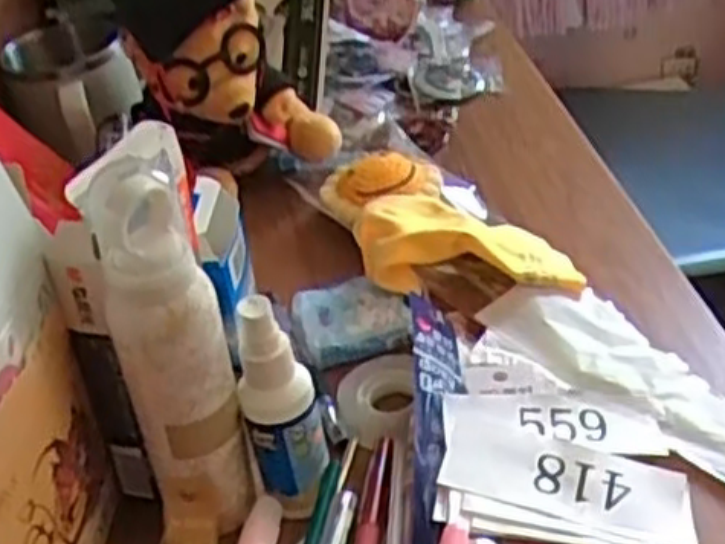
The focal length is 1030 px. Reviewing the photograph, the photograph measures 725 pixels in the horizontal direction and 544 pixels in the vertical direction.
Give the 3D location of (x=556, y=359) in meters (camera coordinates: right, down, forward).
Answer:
(0.105, 0.048, 0.550)

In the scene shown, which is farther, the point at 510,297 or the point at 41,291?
the point at 510,297

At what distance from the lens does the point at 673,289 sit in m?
0.581

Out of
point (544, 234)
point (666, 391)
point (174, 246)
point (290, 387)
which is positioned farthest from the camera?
point (544, 234)

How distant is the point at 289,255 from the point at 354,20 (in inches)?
12.79

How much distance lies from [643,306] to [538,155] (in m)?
0.194

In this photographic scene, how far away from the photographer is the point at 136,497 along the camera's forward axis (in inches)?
20.33

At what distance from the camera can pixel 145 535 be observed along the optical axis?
0.519m

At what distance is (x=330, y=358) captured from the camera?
1.918ft

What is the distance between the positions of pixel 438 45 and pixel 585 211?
1.129 feet

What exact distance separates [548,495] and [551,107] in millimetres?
419

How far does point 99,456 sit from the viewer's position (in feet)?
1.623

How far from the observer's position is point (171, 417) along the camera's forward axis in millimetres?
444

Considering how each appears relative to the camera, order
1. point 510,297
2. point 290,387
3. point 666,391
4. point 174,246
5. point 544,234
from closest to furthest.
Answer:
point 174,246
point 290,387
point 666,391
point 510,297
point 544,234

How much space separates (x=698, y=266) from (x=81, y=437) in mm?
975

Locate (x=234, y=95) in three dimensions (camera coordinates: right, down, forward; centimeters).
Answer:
(-8.6, -11.8, 69.7)

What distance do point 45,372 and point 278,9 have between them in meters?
0.504

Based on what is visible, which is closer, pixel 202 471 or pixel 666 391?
pixel 202 471

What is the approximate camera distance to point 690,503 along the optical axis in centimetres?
45.3

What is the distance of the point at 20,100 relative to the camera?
0.789 meters

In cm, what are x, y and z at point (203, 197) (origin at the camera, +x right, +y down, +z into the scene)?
(-8.9, -4.2, 58.6)

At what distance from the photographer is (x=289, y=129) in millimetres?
772

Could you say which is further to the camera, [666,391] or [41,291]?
[666,391]
